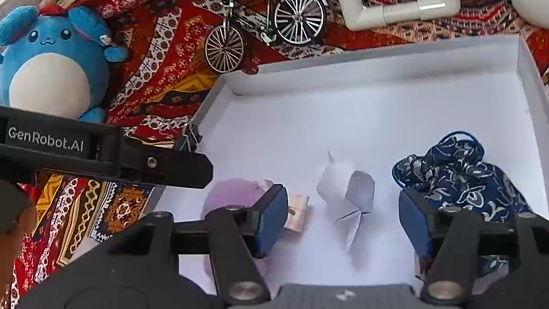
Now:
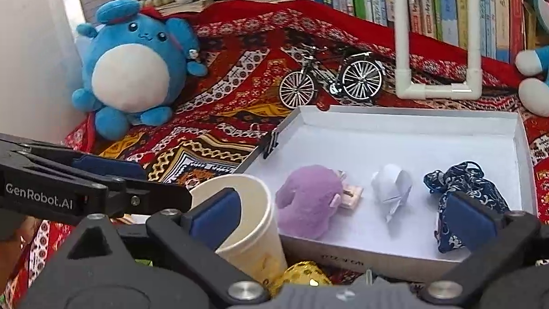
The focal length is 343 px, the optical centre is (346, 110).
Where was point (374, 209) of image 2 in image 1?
[328, 228]
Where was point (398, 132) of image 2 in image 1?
[354, 85]
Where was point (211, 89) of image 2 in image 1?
[138, 71]
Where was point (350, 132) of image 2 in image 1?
[291, 96]
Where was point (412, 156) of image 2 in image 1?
[377, 123]
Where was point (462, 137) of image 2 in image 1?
[444, 78]
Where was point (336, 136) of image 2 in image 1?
[274, 106]
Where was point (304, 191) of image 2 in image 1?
hidden
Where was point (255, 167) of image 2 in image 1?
hidden
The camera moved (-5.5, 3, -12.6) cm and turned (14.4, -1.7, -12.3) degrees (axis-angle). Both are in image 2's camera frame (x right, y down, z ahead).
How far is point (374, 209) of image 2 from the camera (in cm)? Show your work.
Match in image 1: (328, 228)
Lens distortion: small
Corrected for the turn = (328, 228) rotated by (-14.4, 1.7, 12.3) degrees = (299, 328)
Disparity in y = 328 - 209 = 119 px
Pixels from centre = 328 - 110 = 218 px
Depth = (focal length * move down - pixels from centre * move ahead) / disparity = (343 * 3 - 218 * (-12.6)) / 119 = (1029 - (-2746.8)) / 119 = 3775.8 / 119 = 31.7 cm
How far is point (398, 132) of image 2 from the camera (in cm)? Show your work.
Match in image 1: (354, 85)
Lens distortion: small
Corrected for the turn = (354, 85) rotated by (-14.4, 1.7, 12.3) degrees = (360, 175)
Disparity in y = 175 - 132 = 43 px
Pixels from centre = 175 - 110 = 65 px
Depth = (focal length * move down - pixels from centre * move ahead) / disparity = (343 * 3 - 65 * (-12.6)) / 43 = (1029 - (-819)) / 43 = 1848 / 43 = 43.0 cm
